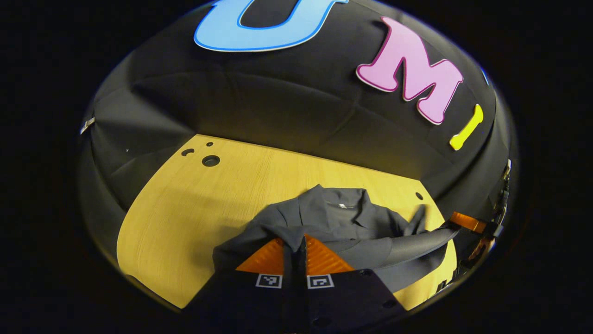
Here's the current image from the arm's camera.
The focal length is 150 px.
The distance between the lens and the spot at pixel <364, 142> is 42.5cm.
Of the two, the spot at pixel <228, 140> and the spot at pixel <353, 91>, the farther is the spot at pixel <228, 140>.
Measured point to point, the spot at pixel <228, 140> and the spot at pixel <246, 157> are 12.1cm apart.
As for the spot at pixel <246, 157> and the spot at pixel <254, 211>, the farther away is the spot at pixel <246, 157>.
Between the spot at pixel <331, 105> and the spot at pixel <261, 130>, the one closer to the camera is the spot at pixel <331, 105>.
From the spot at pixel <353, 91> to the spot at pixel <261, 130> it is 28.7cm.
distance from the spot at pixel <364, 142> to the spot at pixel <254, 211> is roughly 38.7cm
